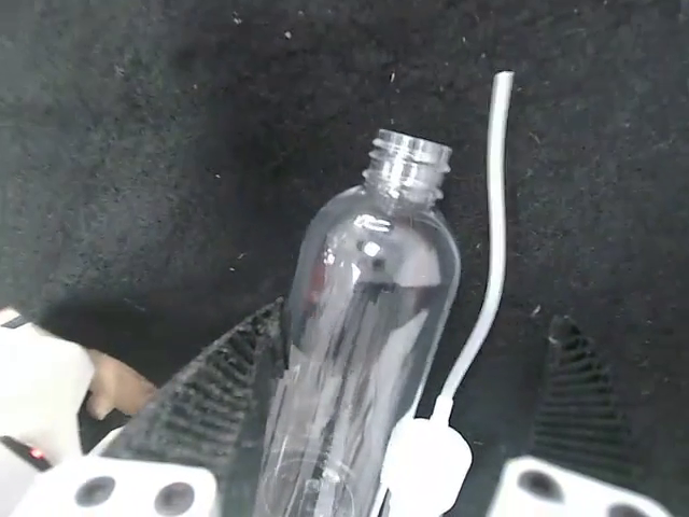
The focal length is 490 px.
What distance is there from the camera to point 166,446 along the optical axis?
3.43 inches

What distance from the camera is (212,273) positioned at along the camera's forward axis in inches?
6.33

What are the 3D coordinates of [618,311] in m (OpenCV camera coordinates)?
(0.081, 0.017, 0.142)

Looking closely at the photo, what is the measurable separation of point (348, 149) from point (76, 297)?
10.8cm

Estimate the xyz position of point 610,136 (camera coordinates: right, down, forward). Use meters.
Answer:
(0.073, -0.031, 0.131)

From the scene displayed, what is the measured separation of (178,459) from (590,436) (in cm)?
7.2

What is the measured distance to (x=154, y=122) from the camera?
0.497 ft

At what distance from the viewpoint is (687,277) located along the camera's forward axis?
136mm

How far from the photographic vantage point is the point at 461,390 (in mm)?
156

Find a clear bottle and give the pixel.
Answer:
[366, 313]

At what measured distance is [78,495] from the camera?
0.074m

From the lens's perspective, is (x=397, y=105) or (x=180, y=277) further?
(x=180, y=277)

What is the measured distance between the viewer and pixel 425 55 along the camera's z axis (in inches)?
5.29

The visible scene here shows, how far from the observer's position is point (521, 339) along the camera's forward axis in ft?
0.487

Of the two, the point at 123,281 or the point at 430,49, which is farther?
the point at 123,281

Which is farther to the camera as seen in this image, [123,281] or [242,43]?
[123,281]

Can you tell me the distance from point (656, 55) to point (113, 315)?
181mm
